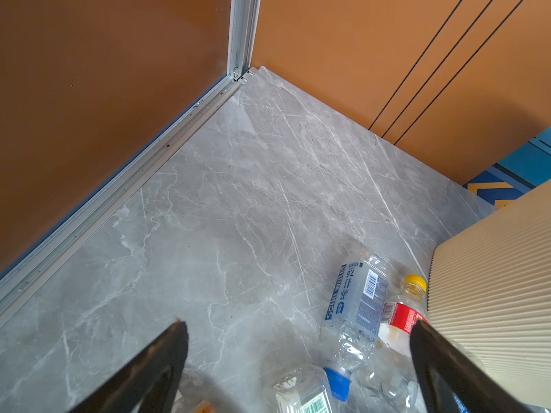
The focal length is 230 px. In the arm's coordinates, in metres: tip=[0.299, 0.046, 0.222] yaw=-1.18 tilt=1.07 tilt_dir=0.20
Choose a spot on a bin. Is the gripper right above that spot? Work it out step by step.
Bin: at (532, 267)
Going straight down, the gripper lands at: (236, 354)
Gap right in the image ≈ 0.287 m
Gap up in the image ≈ 0.070 m
Image right, in the arm's axes = (cos(yaw), sin(yaw)) = (cos(-1.18), sin(-1.18)) = (0.381, -0.925)
Image up, in the arm's axes = (-sin(yaw), cos(yaw)) = (0.925, 0.381)
Move = gap right * image right + gap up * image up = 0.287 * (0.381, -0.925) + 0.070 * (0.925, 0.381) = (0.174, -0.239) m
Target = tip + move = (0.299, 0.046) + (0.174, -0.239) = (0.473, -0.193) m
Length of the move = sqrt(0.174^2 + (-0.239)^2) = 0.296 m
Lined up (within 0.02 m)? 0.296 >= 0.02, so no
